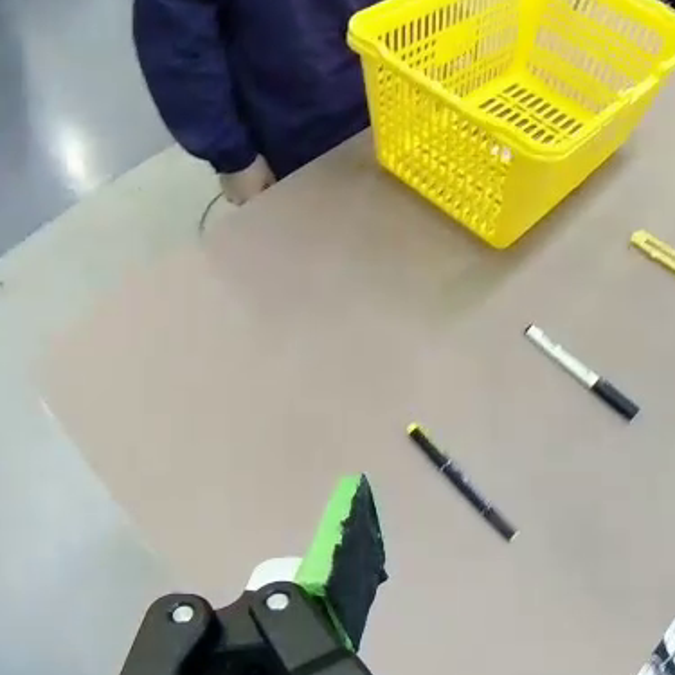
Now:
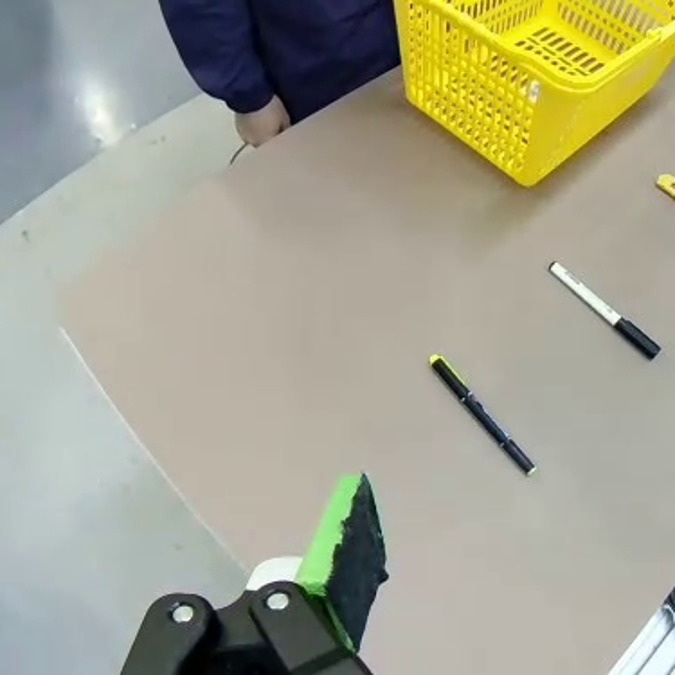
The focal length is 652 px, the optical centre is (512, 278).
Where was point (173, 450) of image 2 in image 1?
[155, 523]
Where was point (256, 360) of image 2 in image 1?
[234, 432]
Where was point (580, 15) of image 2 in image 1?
[550, 71]
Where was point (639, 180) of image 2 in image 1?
[613, 238]
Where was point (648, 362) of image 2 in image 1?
[627, 423]
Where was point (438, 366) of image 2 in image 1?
[416, 435]
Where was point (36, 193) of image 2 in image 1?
[12, 245]
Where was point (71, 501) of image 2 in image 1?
[53, 556]
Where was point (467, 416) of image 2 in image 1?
[447, 484]
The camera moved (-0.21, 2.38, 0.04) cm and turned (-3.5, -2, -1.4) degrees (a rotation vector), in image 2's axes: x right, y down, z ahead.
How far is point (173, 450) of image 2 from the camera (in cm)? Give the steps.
Same point in image 1: (155, 523)
Lens distortion: too large to triangulate
Depth ≈ 48.0 cm
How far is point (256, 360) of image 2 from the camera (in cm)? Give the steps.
Same point in image 1: (234, 432)
Lens distortion: too large to triangulate
Depth ≈ 53.9 cm
